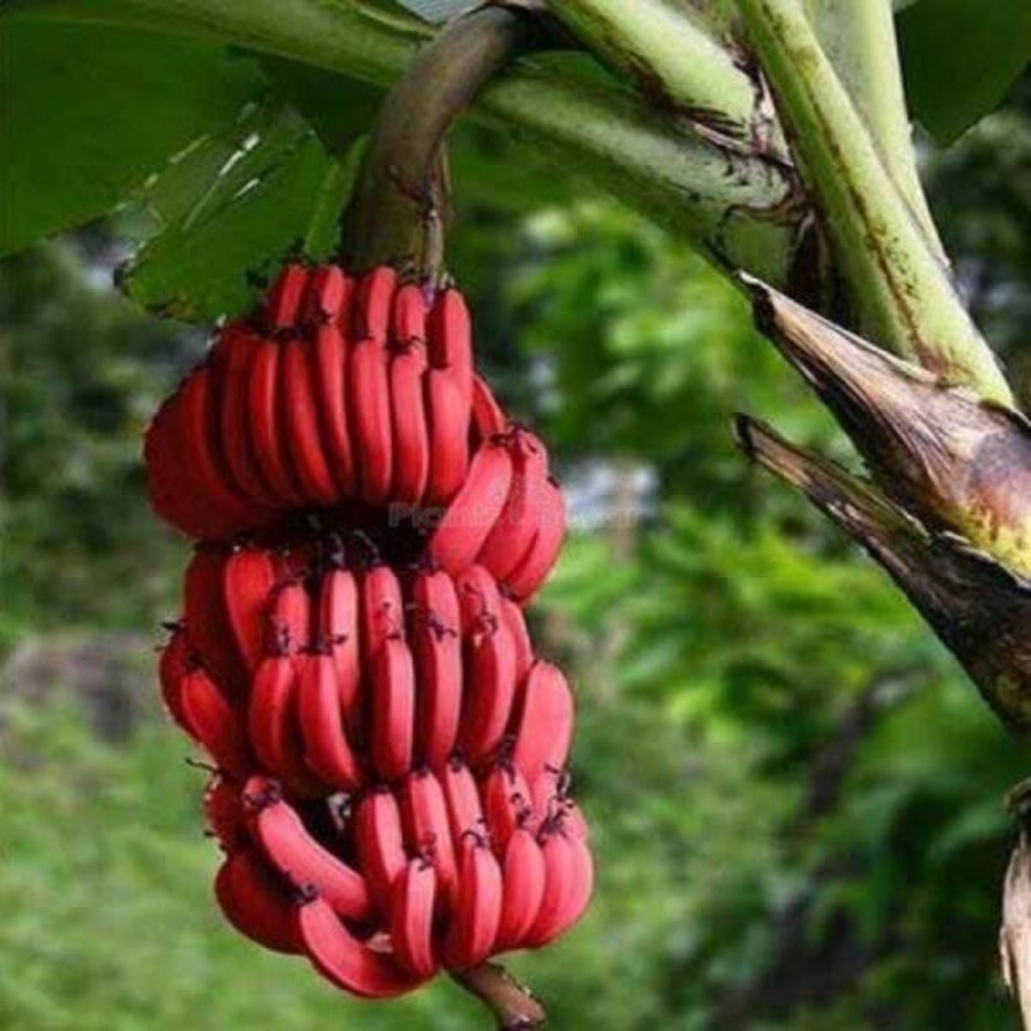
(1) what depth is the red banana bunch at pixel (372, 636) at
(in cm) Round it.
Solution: The camera is 315 cm from the red banana bunch at pixel (372, 636).
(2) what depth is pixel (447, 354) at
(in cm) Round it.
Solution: The camera is 325 cm from pixel (447, 354).
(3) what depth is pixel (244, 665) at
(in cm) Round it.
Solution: The camera is 319 cm from pixel (244, 665).
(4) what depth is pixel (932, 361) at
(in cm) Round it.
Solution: The camera is 325 cm from pixel (932, 361).
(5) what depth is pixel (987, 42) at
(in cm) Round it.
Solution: The camera is 390 cm from pixel (987, 42).
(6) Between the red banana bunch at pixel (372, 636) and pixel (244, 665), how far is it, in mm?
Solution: Approximately 116 mm.
